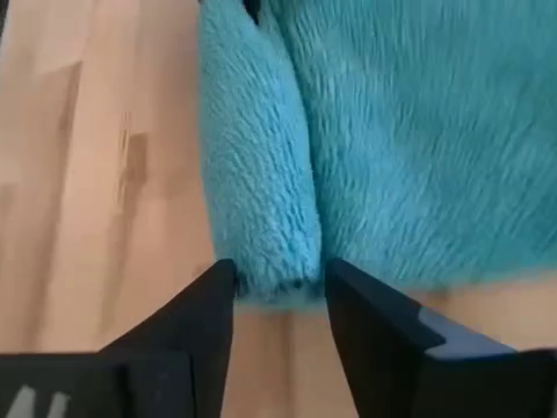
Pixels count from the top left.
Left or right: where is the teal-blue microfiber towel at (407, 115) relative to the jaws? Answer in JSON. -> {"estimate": "right"}
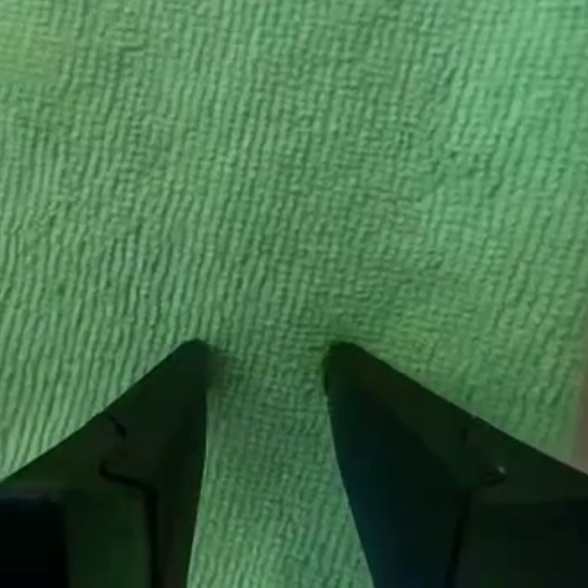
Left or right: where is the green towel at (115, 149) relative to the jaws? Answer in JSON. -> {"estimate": "left"}
